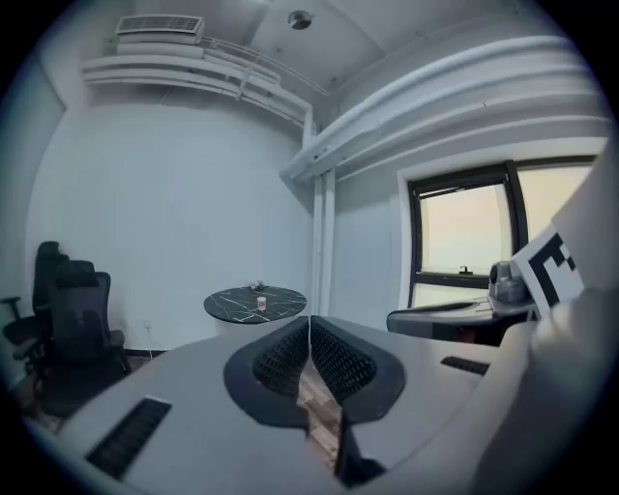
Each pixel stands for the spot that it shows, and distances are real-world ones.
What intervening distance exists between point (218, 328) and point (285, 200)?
1683 mm

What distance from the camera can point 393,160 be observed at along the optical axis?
3.863 ft

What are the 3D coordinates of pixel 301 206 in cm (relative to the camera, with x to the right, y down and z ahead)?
(-11.2, -54.9, 195.4)

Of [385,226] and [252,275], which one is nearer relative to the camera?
[385,226]

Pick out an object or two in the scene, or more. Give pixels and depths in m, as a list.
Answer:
- container (260,302): 0.952 m

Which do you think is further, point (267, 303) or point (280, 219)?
point (280, 219)

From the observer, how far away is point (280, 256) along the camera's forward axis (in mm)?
1769

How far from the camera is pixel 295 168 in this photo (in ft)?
5.19

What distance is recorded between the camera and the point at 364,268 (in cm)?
140.8

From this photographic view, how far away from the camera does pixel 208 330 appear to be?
123.1 centimetres

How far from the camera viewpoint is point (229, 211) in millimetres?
1408

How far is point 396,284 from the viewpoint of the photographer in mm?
1137

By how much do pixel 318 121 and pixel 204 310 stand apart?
9.124ft

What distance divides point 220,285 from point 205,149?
1.48 m

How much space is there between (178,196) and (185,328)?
4.293 feet

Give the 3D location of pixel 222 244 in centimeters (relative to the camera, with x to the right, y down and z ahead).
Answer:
(-88.6, -2.4, 137.2)

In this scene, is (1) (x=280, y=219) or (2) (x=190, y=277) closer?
(2) (x=190, y=277)

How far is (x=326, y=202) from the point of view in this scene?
1531 mm
